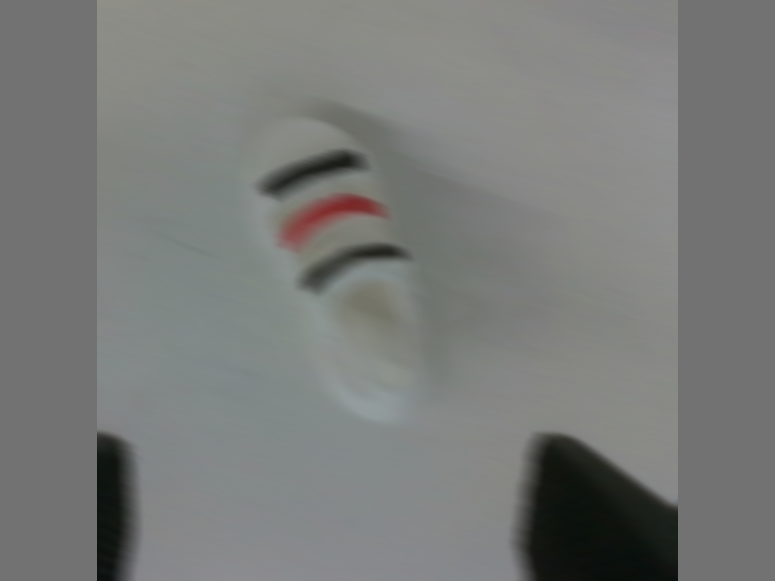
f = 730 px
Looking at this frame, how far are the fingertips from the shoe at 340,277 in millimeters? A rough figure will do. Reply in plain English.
It measures 157 millimetres.
